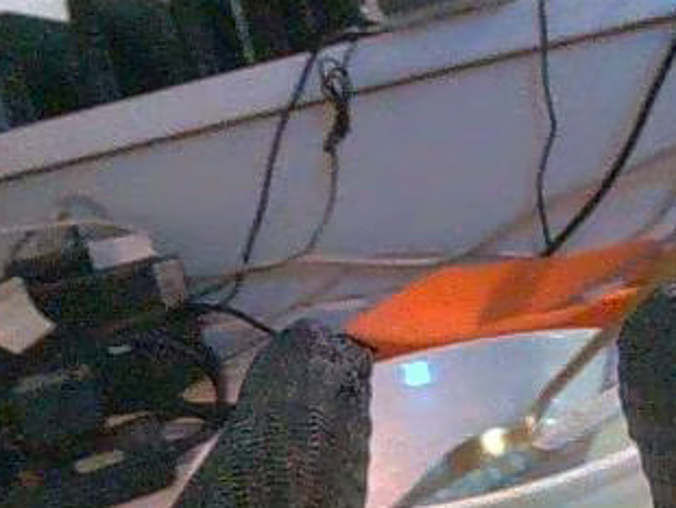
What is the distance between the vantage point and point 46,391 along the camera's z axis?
18.32 inches

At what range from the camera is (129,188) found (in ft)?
2.46

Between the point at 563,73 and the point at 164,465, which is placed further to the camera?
the point at 563,73

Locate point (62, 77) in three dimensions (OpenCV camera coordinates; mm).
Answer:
(-236, -152, 801)

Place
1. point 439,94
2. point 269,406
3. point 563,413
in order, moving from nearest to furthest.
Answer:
1. point 269,406
2. point 563,413
3. point 439,94

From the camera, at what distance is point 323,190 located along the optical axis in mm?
693

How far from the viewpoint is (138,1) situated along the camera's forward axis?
79.6 cm

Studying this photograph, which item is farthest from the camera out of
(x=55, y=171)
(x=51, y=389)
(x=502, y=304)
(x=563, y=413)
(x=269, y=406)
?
(x=55, y=171)

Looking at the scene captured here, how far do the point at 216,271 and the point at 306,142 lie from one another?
5.18 inches

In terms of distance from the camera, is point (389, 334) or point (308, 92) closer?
point (389, 334)

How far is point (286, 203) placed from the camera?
70.5 cm

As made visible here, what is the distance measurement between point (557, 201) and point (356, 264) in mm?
162

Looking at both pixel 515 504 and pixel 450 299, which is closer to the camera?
pixel 515 504

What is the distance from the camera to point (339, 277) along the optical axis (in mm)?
696

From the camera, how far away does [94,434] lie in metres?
0.48

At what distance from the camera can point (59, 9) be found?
3.235ft

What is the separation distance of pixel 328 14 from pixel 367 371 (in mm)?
640

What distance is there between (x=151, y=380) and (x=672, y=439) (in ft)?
1.90

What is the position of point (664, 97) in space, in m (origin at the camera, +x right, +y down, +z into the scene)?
(0.225, -0.109, 0.595)

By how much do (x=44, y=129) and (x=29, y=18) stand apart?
0.12 m

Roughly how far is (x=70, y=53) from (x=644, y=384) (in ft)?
2.50

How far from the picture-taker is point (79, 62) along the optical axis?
0.77m

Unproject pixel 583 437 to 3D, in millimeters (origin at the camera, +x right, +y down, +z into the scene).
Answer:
(72, 54, 252)
